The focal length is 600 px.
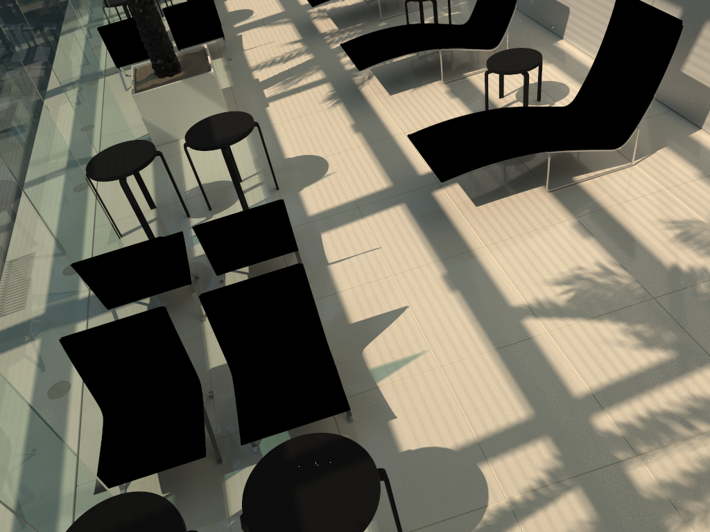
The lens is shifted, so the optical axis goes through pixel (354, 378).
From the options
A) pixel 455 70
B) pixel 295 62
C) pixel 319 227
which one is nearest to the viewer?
pixel 319 227

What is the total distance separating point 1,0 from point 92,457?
15.6ft

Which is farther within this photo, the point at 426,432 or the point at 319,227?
the point at 319,227

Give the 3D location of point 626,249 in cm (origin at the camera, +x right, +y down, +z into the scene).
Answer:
(214, -101, 476)

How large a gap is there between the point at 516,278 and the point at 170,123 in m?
4.96

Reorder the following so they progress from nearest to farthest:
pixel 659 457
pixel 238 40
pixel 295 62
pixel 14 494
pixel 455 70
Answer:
pixel 14 494 < pixel 659 457 < pixel 455 70 < pixel 295 62 < pixel 238 40

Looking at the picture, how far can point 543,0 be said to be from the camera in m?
7.73

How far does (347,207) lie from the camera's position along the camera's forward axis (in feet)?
19.3

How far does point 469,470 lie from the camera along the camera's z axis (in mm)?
3713

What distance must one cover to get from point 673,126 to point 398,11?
203 inches

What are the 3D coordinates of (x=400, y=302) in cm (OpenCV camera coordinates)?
(36, -61, 484)

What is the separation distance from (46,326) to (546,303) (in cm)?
375

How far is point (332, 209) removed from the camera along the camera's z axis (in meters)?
5.89

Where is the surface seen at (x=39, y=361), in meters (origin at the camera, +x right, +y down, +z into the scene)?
(-2.22, -0.12, 4.24)

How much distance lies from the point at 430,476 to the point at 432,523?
0.31 metres

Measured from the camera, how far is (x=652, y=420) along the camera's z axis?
3714 millimetres

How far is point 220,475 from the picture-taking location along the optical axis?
13.2 feet

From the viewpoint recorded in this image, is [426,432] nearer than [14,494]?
No

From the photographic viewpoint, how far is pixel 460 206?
5.54 m

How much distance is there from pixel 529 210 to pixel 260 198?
2.72 m

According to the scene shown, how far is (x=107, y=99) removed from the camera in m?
7.20

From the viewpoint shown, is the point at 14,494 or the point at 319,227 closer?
the point at 14,494

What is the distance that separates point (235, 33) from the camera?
385 inches
